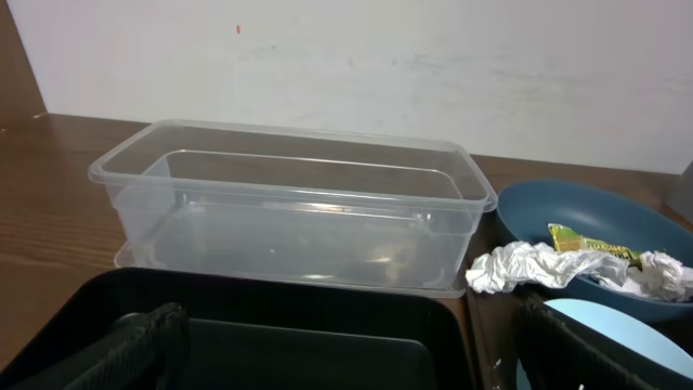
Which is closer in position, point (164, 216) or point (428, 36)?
point (164, 216)

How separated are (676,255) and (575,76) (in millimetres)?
313

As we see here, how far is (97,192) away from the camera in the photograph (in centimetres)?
42.7

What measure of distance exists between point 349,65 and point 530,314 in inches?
20.93

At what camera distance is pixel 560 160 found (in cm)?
62.2

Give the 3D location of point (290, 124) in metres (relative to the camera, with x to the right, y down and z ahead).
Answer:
(-0.102, -0.125, 0.615)

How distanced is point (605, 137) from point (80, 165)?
2.693 ft

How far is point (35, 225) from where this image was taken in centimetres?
36.5

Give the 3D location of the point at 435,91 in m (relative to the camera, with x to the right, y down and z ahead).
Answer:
(0.141, -0.170, 0.572)

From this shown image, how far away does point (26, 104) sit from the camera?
602 mm

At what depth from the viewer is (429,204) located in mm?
266

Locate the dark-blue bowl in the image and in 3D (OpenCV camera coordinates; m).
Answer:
(574, 211), at (0.280, 0.020, 0.435)

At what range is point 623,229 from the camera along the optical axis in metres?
0.407

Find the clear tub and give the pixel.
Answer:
(293,206)

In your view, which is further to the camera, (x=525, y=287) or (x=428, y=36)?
(x=428, y=36)

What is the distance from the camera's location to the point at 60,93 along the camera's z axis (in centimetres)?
61.3

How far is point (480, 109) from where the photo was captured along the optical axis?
1.915 ft

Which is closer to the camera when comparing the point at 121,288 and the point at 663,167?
the point at 121,288

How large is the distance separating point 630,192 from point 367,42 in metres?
0.469
